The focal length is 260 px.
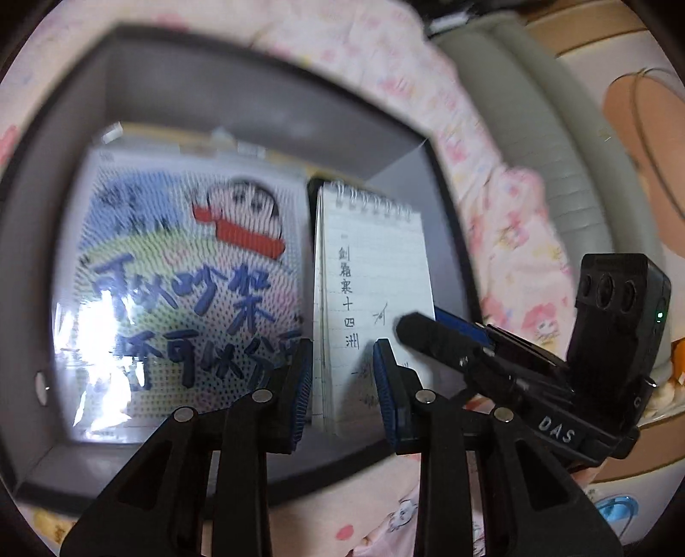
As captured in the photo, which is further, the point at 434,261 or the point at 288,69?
the point at 434,261

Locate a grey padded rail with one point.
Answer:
(557,129)

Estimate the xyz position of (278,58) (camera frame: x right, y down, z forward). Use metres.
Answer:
(-0.042, -0.144, 0.121)

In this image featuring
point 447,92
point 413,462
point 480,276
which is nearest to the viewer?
point 413,462

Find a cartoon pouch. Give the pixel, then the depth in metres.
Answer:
(184, 291), 0.125 metres

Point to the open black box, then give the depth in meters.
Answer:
(240, 86), 0.132 meters

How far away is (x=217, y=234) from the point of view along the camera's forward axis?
0.143m

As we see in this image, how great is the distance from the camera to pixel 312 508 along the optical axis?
5.48 inches

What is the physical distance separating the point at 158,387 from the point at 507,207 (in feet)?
1.767

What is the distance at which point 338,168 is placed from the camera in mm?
249

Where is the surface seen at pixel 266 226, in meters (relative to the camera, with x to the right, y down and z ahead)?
(-0.050, -0.037, 0.166)

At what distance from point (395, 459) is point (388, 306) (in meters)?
0.155

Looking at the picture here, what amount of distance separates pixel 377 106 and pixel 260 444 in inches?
8.95

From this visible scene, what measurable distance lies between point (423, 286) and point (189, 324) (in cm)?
13.3

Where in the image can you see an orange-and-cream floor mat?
[634, 99]

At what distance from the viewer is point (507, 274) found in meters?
0.393

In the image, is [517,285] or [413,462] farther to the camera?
[517,285]

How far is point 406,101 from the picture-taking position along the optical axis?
14.84 inches

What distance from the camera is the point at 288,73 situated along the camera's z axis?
5.24 inches

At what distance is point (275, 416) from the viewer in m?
0.073

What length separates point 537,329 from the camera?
1.192 feet
